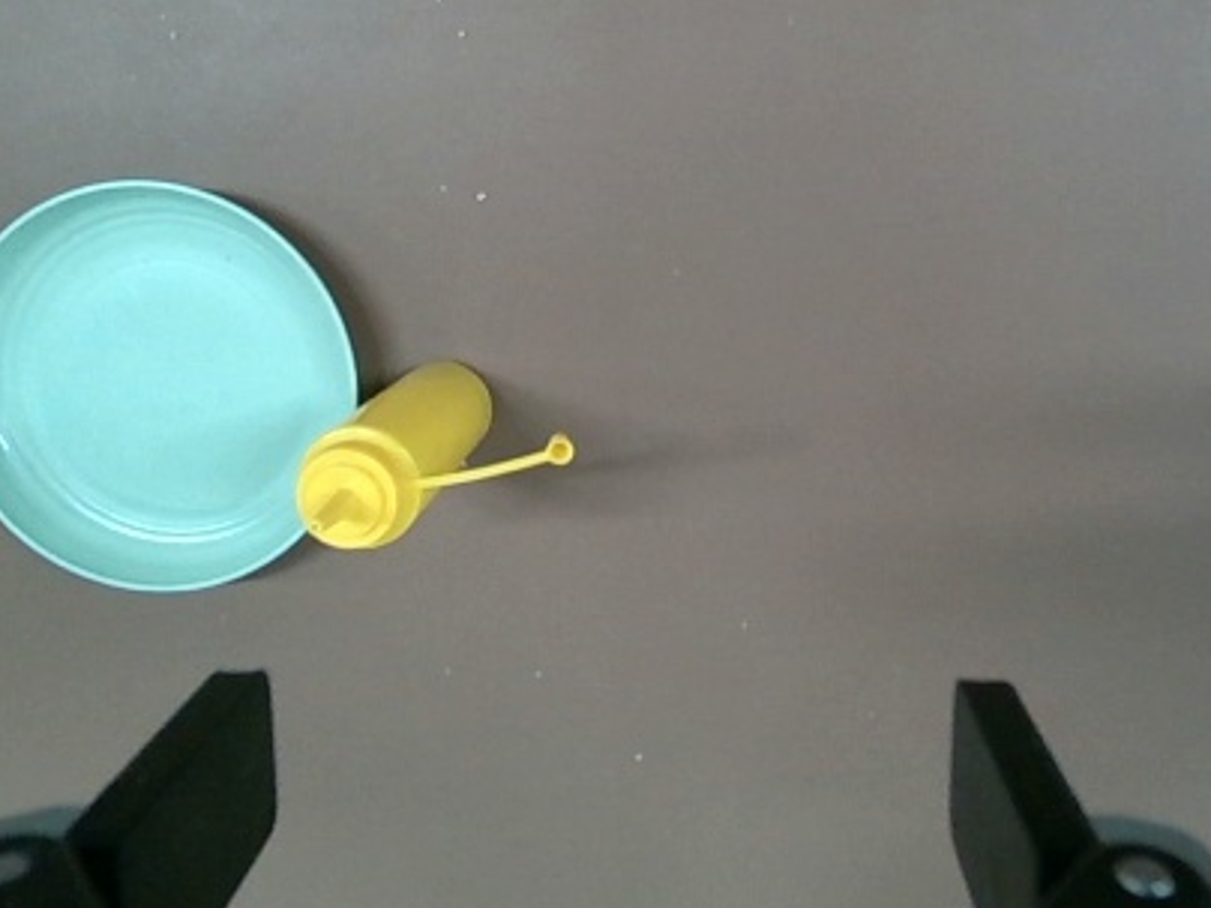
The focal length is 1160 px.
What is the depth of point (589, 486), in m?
0.570
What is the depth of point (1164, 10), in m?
0.540
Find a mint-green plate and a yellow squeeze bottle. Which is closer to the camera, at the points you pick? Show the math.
Mint-green plate: at (148, 352), depth ≈ 56.2 cm
Yellow squeeze bottle: at (376, 471), depth ≈ 41.8 cm
Depths: 41.8 < 56.2
Closer: yellow squeeze bottle
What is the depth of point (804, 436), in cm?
56.5
